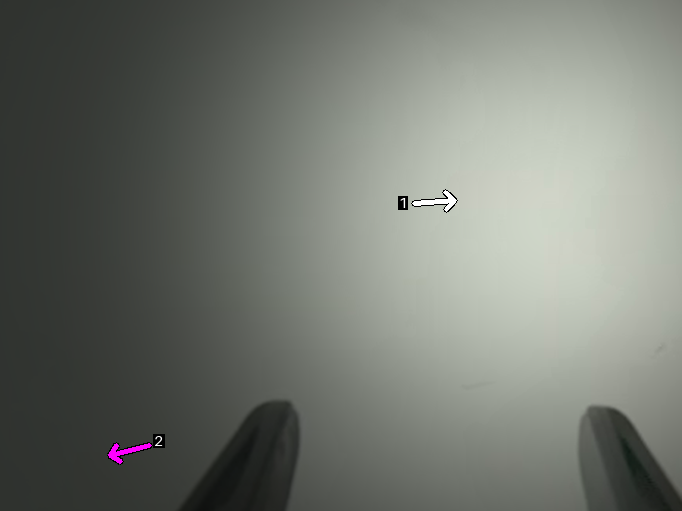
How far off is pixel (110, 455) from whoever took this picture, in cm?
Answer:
around 77.8 cm
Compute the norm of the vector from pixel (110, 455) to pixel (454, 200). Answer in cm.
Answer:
around 45.4 cm
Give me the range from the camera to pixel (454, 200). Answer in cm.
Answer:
around 64.4 cm
